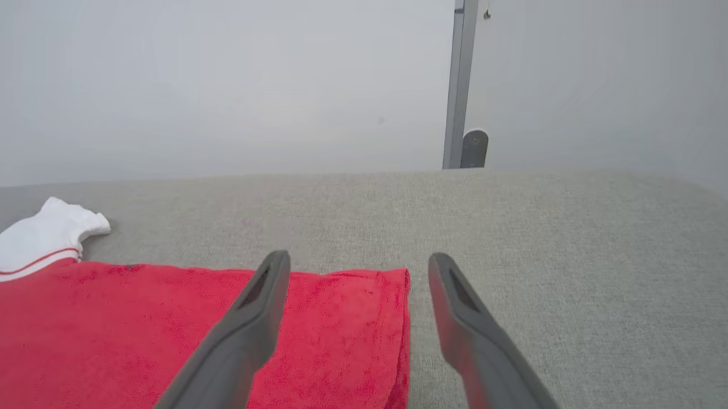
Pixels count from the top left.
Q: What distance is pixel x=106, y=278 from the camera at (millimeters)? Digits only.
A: 277
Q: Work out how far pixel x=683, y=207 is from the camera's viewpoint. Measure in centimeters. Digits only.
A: 31.3
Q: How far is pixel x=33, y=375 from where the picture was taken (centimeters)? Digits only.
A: 21.9
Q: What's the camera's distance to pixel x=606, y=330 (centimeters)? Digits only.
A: 22.2
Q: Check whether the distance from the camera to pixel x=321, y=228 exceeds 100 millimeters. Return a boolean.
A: true
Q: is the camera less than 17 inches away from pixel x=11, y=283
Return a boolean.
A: true
